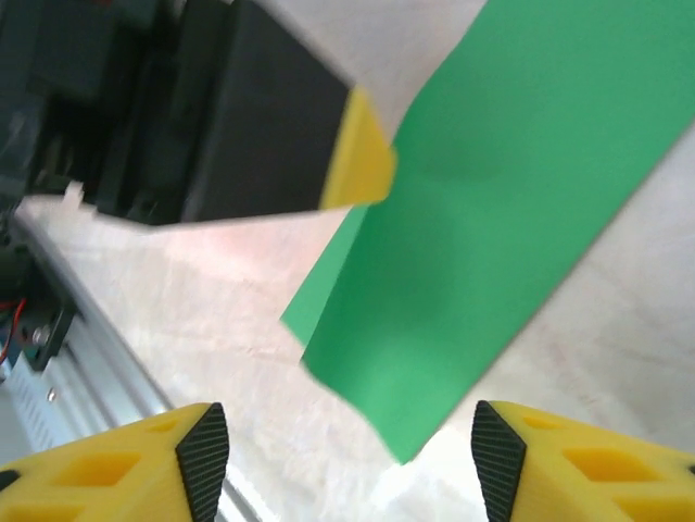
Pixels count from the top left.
Where is the green paper at [560, 98] left-right relative to the gripper fingers, and how far, in centimeters? Reply in plain English.

Estimate: 8.1cm right.

How far off is the green paper at [560, 98] from whoever took this picture, in centimeters? Reply in plain English.

16.0cm, roughly.

